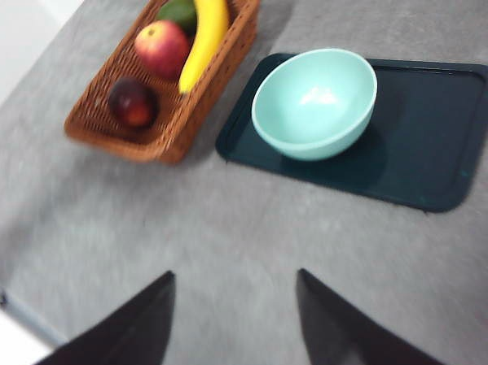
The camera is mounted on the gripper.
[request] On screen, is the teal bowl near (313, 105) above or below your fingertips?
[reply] above
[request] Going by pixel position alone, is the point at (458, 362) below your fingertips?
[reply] yes
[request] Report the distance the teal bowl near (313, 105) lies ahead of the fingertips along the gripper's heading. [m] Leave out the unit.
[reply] 0.312
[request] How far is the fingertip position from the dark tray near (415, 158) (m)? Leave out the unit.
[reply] 0.283
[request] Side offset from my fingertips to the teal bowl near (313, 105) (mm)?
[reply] 88 to the right
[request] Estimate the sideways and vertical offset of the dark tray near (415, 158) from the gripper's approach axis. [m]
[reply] 0.168 to the right / 0.020 down
